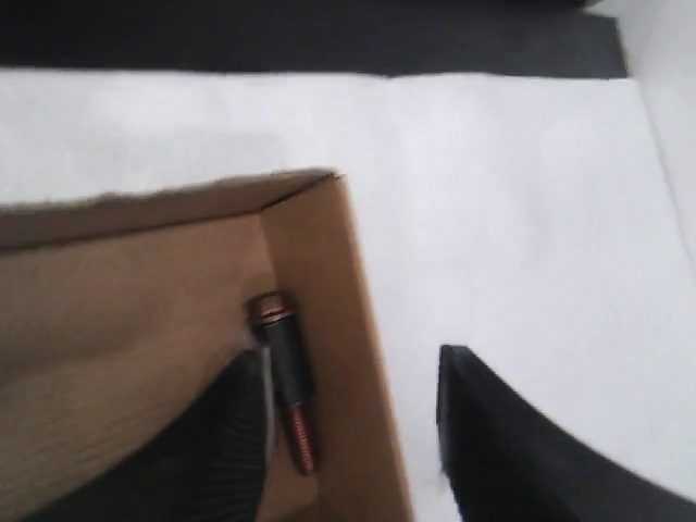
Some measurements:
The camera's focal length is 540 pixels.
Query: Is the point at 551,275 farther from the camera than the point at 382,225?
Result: yep
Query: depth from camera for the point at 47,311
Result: 6.8 in
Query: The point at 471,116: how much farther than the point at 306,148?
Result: 3.3 in
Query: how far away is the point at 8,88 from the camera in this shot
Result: 6.8 in
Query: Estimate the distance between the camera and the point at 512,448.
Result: 3.0 in
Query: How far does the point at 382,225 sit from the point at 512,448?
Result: 7.8 in
